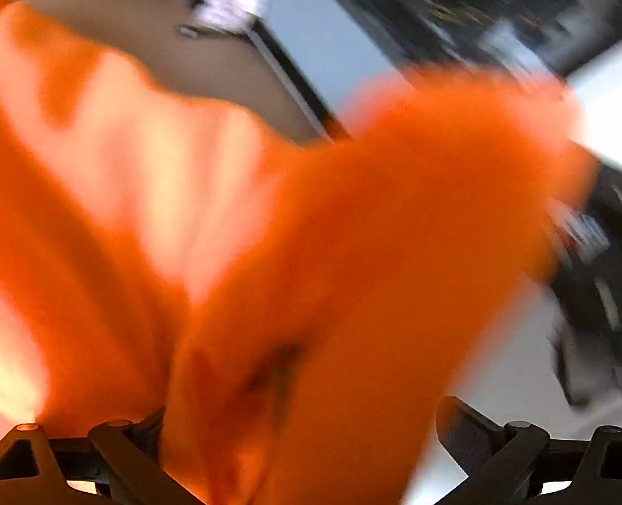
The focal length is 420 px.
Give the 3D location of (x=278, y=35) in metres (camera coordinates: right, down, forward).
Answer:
(-0.038, -0.252, 0.435)

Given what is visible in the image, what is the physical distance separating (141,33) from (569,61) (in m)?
0.460

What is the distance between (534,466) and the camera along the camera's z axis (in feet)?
0.228

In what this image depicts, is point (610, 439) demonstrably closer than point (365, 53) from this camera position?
Yes

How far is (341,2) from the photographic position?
0.398 metres

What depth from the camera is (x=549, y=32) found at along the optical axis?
14.88 inches

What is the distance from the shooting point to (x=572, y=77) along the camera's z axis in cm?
39.7

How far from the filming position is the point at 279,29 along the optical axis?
0.433 meters

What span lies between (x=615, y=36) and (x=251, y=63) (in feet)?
1.440

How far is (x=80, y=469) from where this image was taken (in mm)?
74

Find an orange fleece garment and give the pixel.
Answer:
(106, 195)

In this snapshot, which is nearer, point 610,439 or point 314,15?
point 610,439

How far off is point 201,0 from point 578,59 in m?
0.444

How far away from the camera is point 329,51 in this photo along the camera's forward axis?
40.9 cm

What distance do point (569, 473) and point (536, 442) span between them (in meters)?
0.011

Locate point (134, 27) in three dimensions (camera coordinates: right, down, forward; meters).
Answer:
(-0.161, -0.211, 0.317)

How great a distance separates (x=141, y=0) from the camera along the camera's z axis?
35.2cm
